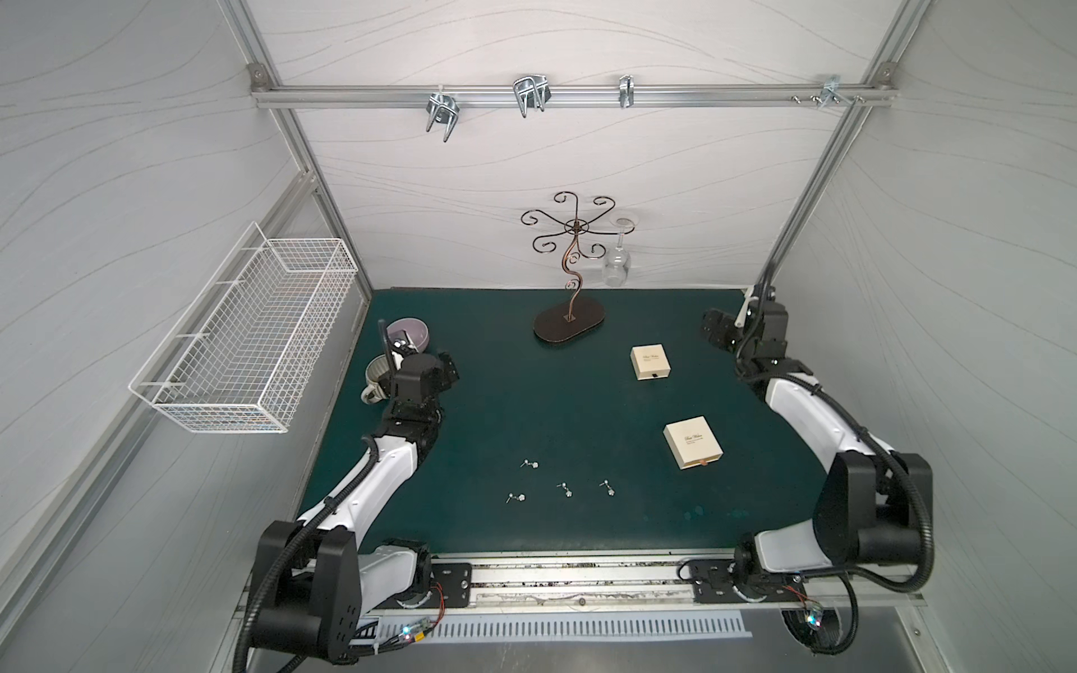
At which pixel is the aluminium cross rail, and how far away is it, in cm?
(561, 95), 80.9 cm
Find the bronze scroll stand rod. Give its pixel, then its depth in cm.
(579, 286), 107.3 cm
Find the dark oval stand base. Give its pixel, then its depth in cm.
(559, 322), 114.3 cm
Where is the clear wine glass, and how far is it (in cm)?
(618, 261), 98.3 cm
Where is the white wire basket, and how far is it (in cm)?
(294, 296), 78.3 cm
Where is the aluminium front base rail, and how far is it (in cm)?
(650, 583), 76.7 cm
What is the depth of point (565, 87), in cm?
82.6
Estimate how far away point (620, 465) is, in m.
0.904
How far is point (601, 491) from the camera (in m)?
0.864
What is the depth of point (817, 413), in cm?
53.7
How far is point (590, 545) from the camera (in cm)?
79.5
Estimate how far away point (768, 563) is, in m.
0.630
